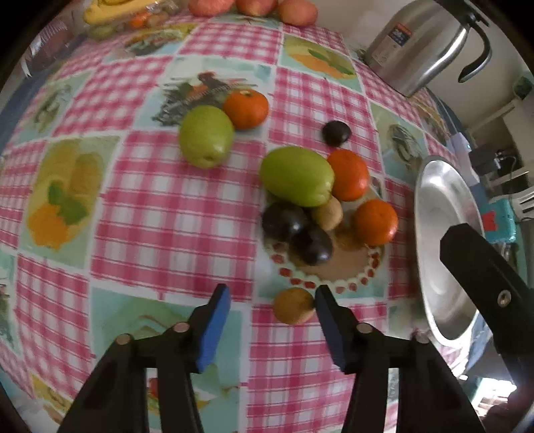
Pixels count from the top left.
If the small orange at (351, 182) were slid sideways to the farther side edge of the photo, which edge would it reach, left or right? -> left
Suppose the right side of the image were blacked out. Would the small orange at (351, 182) be hidden? -> yes
